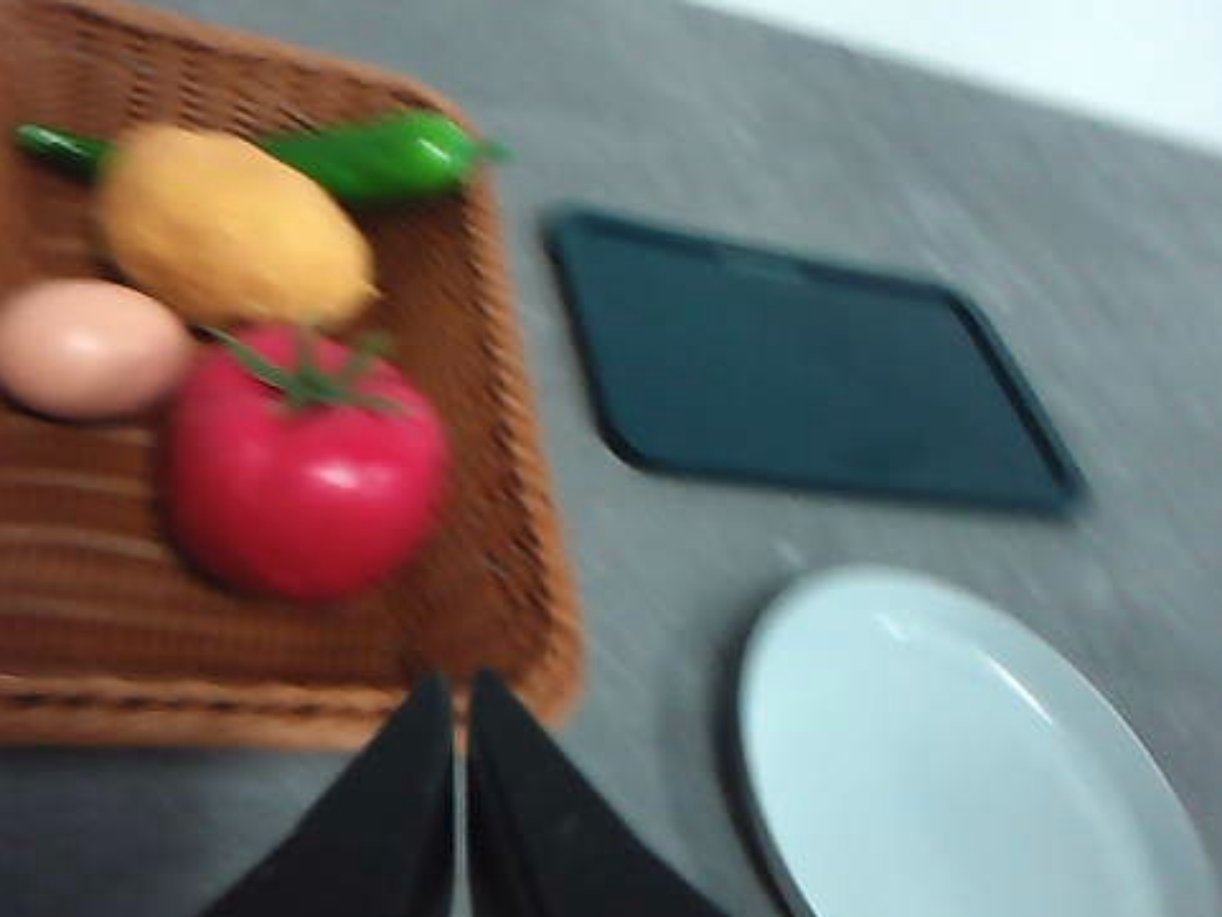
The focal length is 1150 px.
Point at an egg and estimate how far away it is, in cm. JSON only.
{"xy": [87, 351], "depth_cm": 34.1}
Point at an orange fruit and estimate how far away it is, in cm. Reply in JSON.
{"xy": [232, 227], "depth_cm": 37.0}
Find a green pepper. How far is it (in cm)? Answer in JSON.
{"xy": [374, 156], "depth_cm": 42.4}
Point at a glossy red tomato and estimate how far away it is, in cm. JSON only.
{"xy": [303, 471], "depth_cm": 30.2}
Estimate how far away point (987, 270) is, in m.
0.696
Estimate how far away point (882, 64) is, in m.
0.848
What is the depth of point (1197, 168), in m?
0.960
